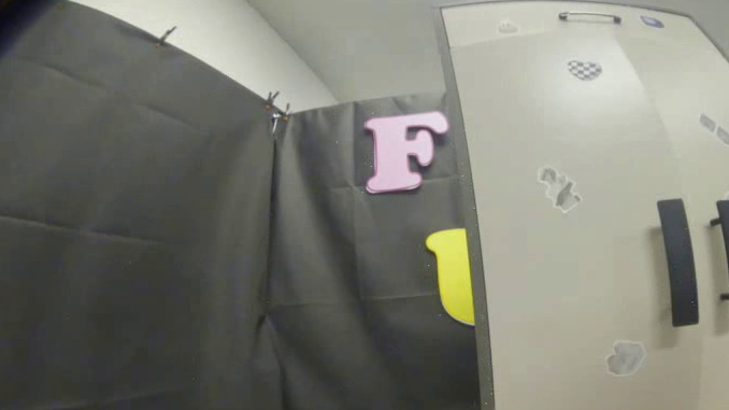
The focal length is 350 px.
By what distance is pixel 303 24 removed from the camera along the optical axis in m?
2.613

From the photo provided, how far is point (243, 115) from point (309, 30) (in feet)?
6.182

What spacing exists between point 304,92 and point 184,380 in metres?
2.663

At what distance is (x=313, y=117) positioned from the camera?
1566 millimetres

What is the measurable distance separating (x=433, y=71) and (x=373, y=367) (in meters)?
3.254

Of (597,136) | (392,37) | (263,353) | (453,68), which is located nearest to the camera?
(597,136)

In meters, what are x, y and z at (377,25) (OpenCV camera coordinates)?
(0.032, -1.869, 2.730)

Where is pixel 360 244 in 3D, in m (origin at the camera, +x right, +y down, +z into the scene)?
(-0.014, 0.158, 1.206)

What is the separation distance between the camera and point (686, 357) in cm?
24.0

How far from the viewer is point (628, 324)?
30.0 cm

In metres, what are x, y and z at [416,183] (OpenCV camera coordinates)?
(0.192, -0.095, 1.283)

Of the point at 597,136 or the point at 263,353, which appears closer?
the point at 597,136

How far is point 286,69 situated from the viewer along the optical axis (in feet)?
8.493

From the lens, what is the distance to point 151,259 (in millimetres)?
788

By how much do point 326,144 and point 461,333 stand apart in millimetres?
1012

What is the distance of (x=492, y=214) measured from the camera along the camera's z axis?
437 mm

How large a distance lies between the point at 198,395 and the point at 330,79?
3439 millimetres

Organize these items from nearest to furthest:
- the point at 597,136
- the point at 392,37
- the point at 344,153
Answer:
the point at 597,136 < the point at 344,153 < the point at 392,37

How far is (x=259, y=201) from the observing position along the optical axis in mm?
1312

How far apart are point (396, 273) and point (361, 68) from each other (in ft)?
9.451

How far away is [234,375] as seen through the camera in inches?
33.39

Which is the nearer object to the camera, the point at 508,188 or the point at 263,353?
the point at 508,188

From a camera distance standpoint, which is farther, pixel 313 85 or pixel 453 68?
pixel 313 85
